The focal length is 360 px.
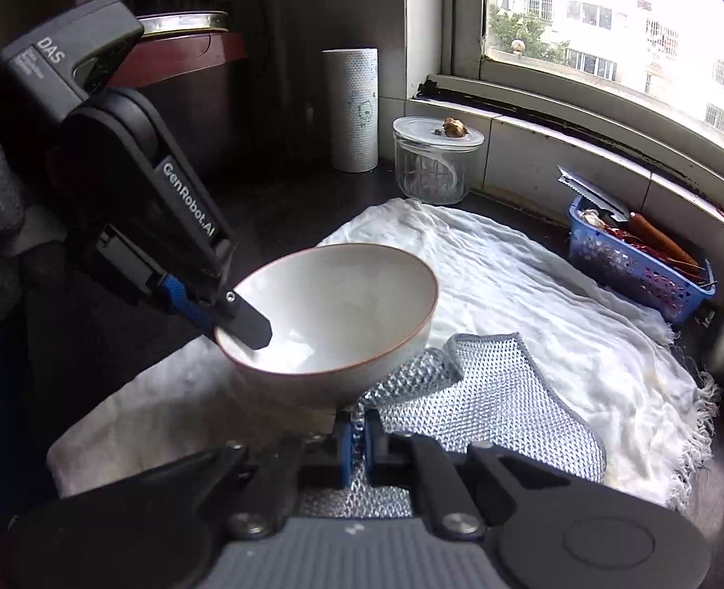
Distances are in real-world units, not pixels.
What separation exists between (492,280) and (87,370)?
34.6 centimetres

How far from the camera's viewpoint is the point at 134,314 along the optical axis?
275 mm

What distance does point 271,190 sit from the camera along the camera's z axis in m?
0.45

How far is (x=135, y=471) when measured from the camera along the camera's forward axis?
167 millimetres

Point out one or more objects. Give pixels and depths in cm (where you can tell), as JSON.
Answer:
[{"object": "bowl", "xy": [336, 322], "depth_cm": 20.6}, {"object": "paper towel roll", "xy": [351, 107], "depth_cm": 43.5}, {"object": "jar", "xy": [434, 156], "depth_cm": 36.3}, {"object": "basket", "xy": [634, 268], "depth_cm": 25.9}, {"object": "silvery mesh scrubbing cloth", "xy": [492, 395]}]

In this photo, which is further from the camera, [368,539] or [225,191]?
[225,191]

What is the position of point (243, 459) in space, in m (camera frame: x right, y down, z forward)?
(-0.028, 0.039, 0.077)

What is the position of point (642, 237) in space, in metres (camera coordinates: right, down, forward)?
(0.286, -0.066, 0.288)

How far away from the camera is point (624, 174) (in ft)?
0.99

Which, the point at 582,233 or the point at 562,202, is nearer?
the point at 582,233

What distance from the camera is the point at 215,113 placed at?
42.2 cm

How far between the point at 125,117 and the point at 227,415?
0.17 metres

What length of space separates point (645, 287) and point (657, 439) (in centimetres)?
14.9

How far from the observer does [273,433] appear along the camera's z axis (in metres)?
0.19

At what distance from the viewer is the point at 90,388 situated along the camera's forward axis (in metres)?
0.21

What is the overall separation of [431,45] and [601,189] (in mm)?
313

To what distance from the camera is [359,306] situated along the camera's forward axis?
20.7 centimetres

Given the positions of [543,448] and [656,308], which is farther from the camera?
[656,308]
